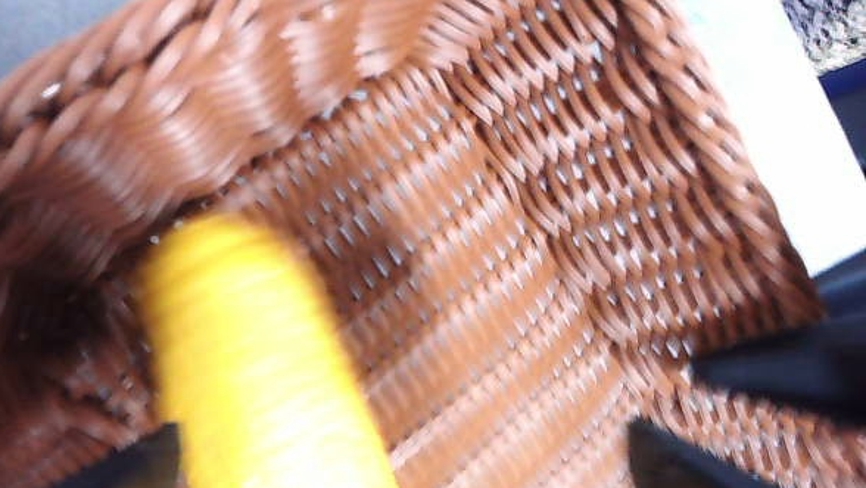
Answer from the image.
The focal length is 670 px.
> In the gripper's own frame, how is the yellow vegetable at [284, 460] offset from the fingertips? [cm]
left by 3.6, down by 4.1 and forward by 5.6
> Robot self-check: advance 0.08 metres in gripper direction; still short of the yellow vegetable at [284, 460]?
no
